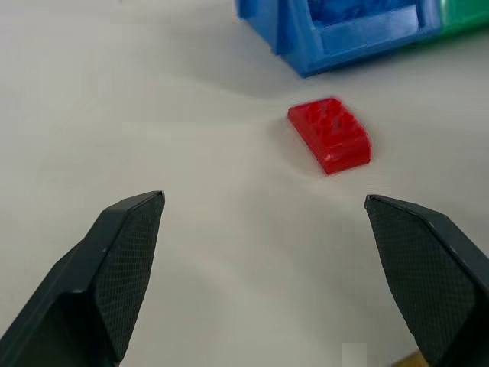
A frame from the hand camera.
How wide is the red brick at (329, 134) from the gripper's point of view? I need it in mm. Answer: 33 mm
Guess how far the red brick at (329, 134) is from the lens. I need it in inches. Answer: 6.9 in
